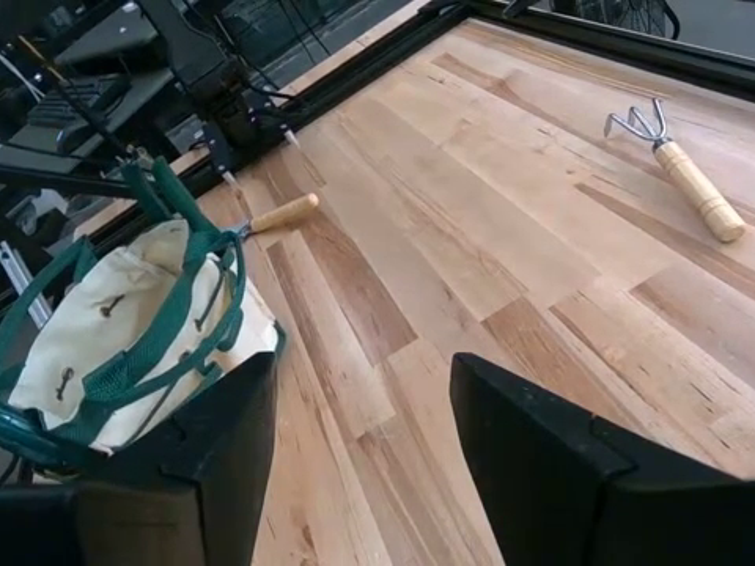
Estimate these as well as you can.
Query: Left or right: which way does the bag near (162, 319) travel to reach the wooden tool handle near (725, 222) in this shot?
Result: right
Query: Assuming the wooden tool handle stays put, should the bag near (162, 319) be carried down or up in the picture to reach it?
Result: up
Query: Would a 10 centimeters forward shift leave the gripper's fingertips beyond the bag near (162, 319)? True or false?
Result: false
